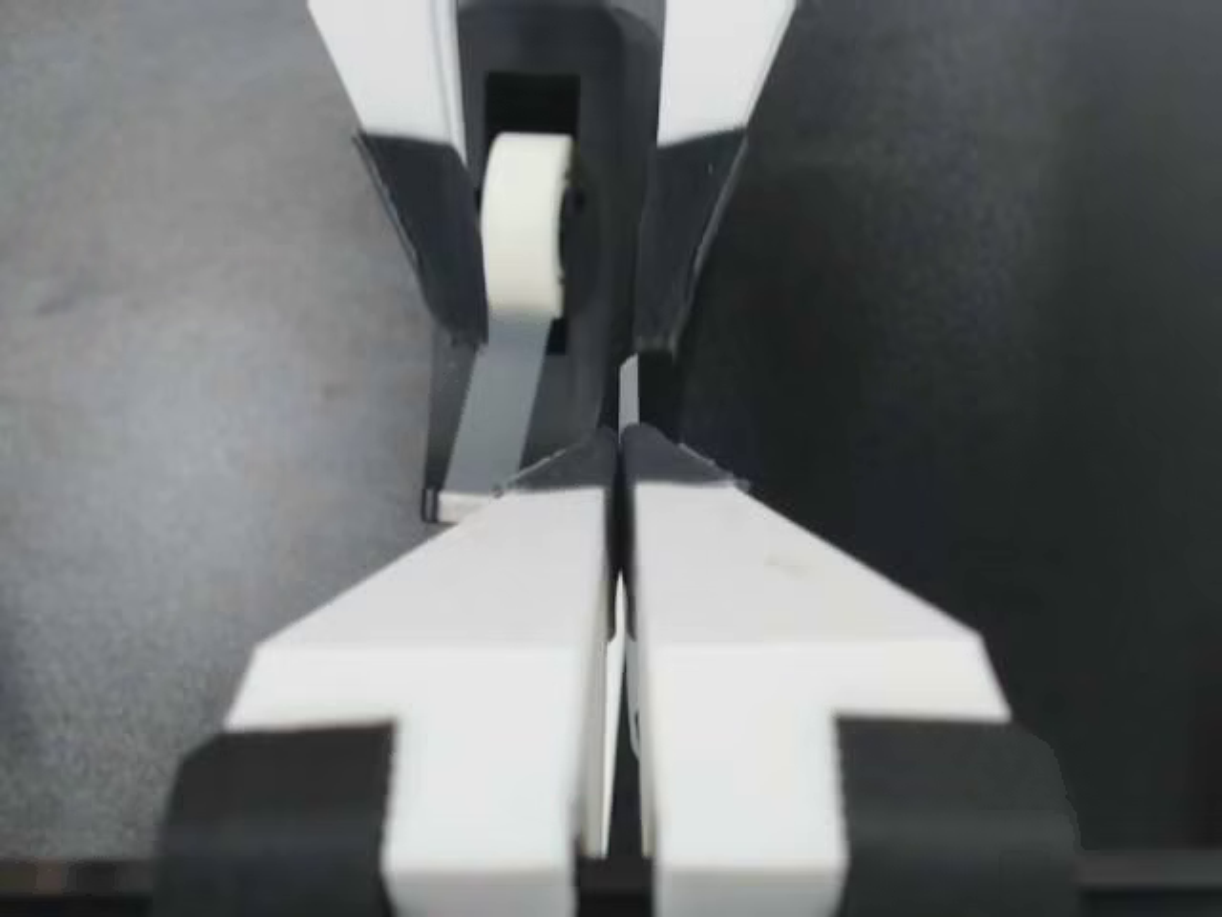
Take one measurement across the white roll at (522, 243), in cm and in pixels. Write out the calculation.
True size ≈ 5.0 cm
Opposite edges: (518, 315), (530, 134)
Size in the image = √((530 − 518)² + (315 − 134)²) = 181 px
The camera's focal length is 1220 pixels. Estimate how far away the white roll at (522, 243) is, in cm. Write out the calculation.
Distance from the camera = focal length × true size ÷ size in the image = 1220 × 5.0 ÷ 181 = 33.7 cm
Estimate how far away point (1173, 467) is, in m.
0.367
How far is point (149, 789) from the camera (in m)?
0.391
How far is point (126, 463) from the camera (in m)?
0.405
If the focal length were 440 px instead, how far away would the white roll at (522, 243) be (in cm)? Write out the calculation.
Distance from the camera = focal length × true size ÷ size in the image = 440 × 5.0 ÷ 181 = 12.2 cm
